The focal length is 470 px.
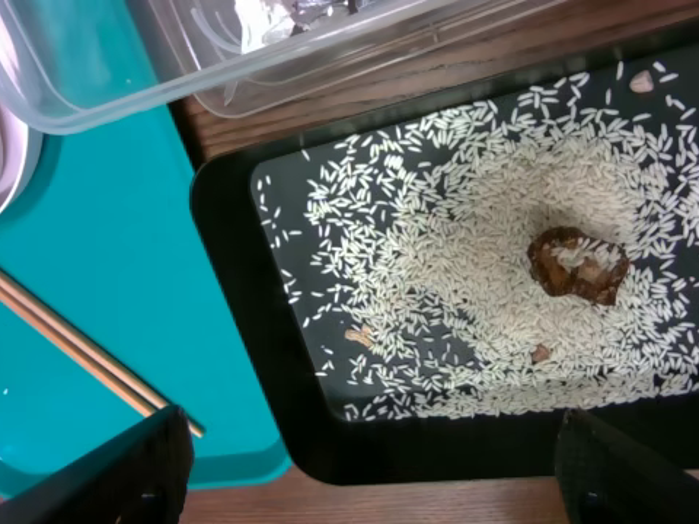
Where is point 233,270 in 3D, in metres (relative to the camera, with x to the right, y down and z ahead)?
(-0.058, 0.004, 0.241)

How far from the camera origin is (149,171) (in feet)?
0.87

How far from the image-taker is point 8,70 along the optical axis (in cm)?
14.9

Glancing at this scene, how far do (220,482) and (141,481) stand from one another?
0.29m

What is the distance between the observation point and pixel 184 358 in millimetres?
308

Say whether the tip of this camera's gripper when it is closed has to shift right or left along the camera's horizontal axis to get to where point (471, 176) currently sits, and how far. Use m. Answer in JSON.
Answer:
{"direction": "right", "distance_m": 0.053}

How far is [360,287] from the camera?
0.841 feet

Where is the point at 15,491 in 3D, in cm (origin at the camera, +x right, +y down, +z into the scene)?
(-26.6, 18.3, 38.7)

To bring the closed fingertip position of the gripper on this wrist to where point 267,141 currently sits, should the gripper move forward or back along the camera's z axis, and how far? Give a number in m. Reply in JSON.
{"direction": "forward", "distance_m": 0.114}

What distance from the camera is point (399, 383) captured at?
0.27 metres

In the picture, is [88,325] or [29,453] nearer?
[88,325]

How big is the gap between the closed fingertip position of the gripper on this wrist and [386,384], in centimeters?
18.5

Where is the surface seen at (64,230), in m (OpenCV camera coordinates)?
(-0.174, -0.019, 0.296)

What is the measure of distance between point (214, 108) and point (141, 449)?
19.5cm

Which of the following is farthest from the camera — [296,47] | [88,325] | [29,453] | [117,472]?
[29,453]

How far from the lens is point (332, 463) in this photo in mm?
272

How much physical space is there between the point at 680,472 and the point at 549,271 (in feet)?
0.48

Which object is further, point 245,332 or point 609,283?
point 245,332

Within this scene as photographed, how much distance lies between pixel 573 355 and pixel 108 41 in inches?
11.18

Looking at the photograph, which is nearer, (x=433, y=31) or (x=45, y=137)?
(x=433, y=31)

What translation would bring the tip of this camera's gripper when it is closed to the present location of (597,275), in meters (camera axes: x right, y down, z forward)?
(0.104, -0.028, 0.106)

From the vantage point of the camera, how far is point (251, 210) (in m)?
0.25

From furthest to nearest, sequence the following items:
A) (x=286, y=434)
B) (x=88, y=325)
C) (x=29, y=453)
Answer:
(x=29, y=453), (x=88, y=325), (x=286, y=434)

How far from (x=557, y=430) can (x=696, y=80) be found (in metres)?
0.18

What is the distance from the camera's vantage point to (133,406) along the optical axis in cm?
33.1

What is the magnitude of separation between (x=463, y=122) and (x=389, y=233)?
65 mm

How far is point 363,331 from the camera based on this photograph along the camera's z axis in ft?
0.87
